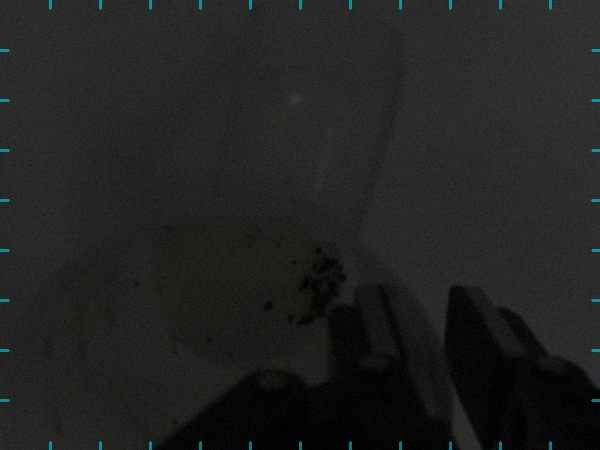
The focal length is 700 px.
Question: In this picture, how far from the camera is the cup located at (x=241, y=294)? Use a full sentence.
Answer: The image puts the cup located at (x=241, y=294) at a depth of 21.5 cm.

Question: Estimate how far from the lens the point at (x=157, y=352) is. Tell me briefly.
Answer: The depth of the point at (x=157, y=352) is 21.7 cm.

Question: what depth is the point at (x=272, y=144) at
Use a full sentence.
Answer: The distance from the camera to the point at (x=272, y=144) is 20.4 cm.

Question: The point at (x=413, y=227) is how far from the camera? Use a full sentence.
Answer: From where the picture was taken, the point at (x=413, y=227) is about 21.0 cm away.

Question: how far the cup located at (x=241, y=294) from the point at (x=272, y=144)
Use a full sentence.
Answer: Taking depth into account, the cup located at (x=241, y=294) and the point at (x=272, y=144) are 4.7 cm apart.

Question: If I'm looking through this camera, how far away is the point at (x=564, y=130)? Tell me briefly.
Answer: The point at (x=564, y=130) sits 20.1 cm from the camera.

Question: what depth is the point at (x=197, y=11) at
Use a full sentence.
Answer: The point at (x=197, y=11) appears at a camera distance of 19.5 cm.

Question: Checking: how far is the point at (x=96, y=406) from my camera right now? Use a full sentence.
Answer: The z-distance from the camera to the point at (x=96, y=406) is 21.7 cm.

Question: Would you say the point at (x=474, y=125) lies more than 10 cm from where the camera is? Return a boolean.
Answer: true

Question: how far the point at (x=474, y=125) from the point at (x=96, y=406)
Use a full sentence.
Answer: The estimated distance from the point at (x=96, y=406) to the point at (x=474, y=125) is 14.3 cm.

